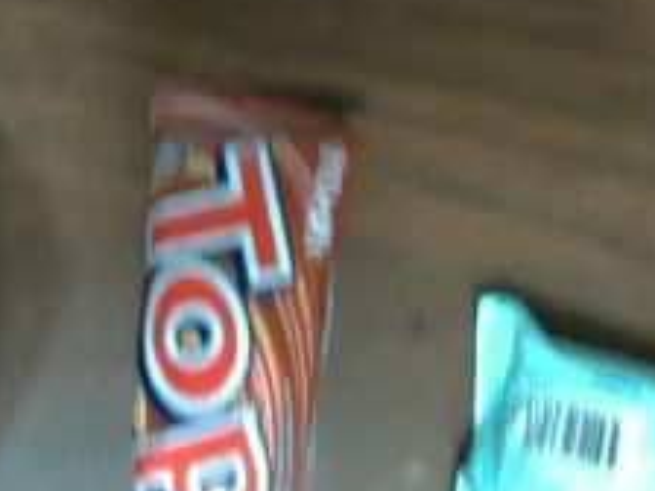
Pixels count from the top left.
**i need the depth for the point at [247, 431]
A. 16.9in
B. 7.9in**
B

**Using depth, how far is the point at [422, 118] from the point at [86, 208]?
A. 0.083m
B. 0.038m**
A

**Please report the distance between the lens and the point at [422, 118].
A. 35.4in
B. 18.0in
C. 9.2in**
C

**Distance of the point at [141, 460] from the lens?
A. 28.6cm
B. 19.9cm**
B

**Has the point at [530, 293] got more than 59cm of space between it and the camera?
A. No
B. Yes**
A

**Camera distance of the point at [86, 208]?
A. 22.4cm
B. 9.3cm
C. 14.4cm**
A

